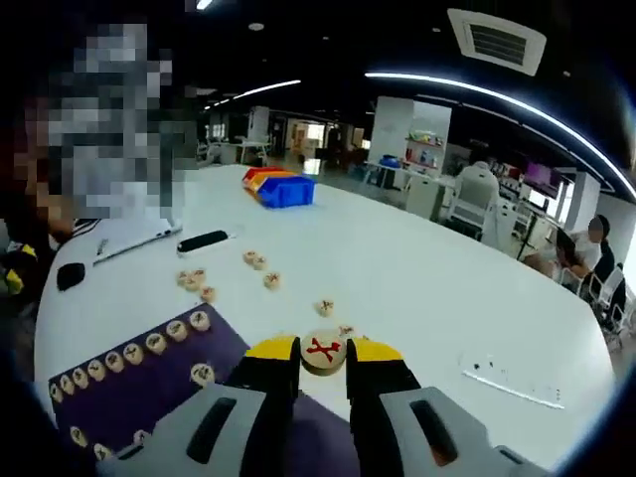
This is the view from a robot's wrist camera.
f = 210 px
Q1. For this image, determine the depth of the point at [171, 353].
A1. 177 mm

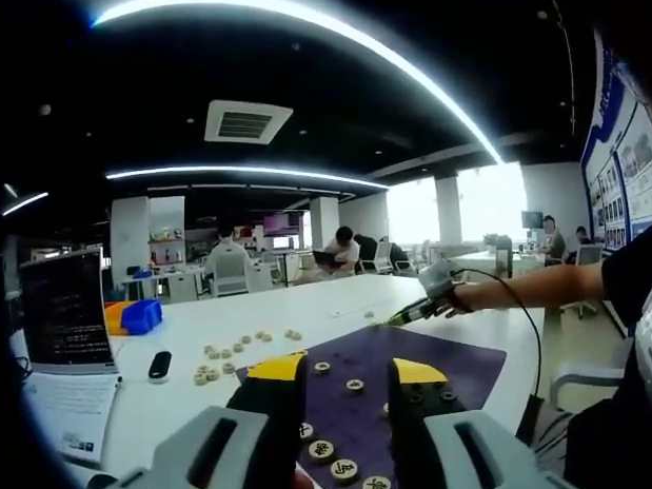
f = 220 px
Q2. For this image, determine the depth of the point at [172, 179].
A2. 3948 mm

